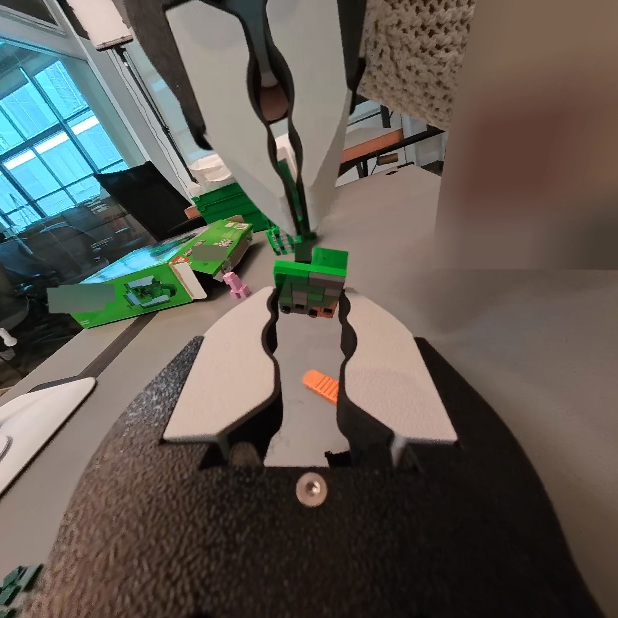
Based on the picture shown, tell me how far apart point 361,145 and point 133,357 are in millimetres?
792

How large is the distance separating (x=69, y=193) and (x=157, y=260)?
5592 millimetres

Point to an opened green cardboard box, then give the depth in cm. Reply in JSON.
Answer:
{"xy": [160, 277], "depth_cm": 41.5}

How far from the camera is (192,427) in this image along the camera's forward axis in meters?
0.064

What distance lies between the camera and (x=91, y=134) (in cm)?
372.3

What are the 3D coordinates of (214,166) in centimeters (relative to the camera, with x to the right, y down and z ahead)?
(-21.7, -32.6, 59.5)

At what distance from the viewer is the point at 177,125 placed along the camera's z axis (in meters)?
3.730

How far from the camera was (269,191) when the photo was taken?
0.109 metres

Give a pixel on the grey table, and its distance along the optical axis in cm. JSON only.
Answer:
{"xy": [501, 368], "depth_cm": 17.0}

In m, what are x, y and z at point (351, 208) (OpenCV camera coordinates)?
(0.097, -0.229, 0.589)

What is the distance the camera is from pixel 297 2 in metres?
0.094

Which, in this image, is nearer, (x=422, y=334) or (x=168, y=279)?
(x=422, y=334)

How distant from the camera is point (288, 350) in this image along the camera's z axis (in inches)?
10.05

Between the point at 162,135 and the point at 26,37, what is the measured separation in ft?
4.384

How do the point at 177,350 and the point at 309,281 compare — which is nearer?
the point at 309,281

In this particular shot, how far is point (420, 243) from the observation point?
1.136 feet

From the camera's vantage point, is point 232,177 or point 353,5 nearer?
point 353,5

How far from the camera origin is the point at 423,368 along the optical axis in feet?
0.267

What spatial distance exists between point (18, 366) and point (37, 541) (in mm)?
3110
